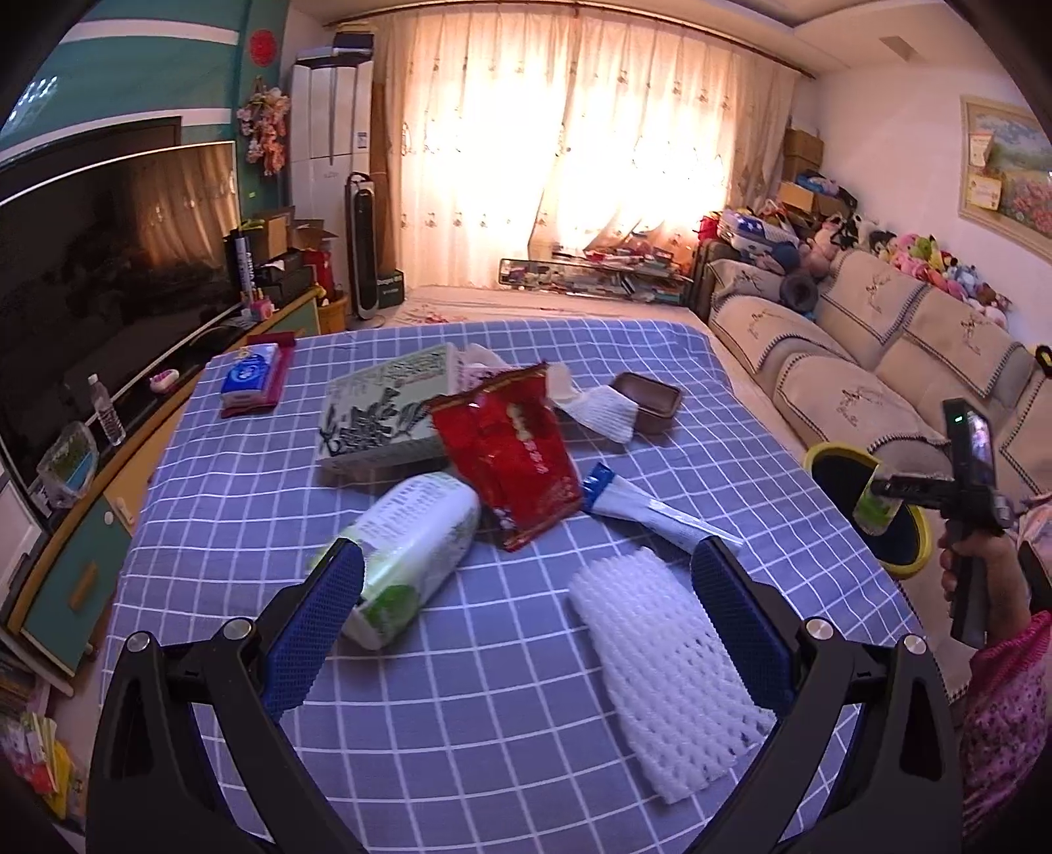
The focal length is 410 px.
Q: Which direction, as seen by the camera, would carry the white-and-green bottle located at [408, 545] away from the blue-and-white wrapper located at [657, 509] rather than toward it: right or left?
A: left
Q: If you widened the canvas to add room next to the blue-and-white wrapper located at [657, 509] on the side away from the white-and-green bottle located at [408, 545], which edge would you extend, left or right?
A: right
